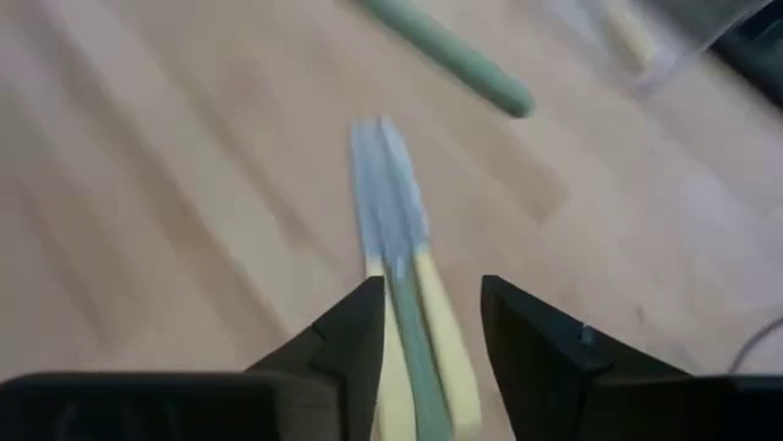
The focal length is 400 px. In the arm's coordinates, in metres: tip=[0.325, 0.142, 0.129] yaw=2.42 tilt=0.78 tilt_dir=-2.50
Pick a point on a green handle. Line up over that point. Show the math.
Green handle: at (431, 37)
Spot straight below the gripper: (361, 345)
Error right in the image ≈ 0.057 m
Error up in the image ≈ 0.276 m
Image right, in the arm's axes = (cos(yaw), sin(yaw)) = (cos(2.42), sin(2.42)) = (-0.751, 0.661)
Image up, in the arm's axes = (-sin(yaw), cos(yaw)) = (-0.661, -0.751)
Move = error right * image right + error up * image up = 0.057 * (-0.751, 0.661) + 0.276 * (-0.661, -0.751) = (-0.225, -0.170) m
Target = tip + move = (0.325, 0.142) + (-0.225, -0.170) = (0.100, -0.028) m
Length of the move = sqrt((-0.225)^2 + (-0.170)^2) = 0.282 m
Lined up before moving (within 0.02 m)? 0.282 >= 0.02, so no
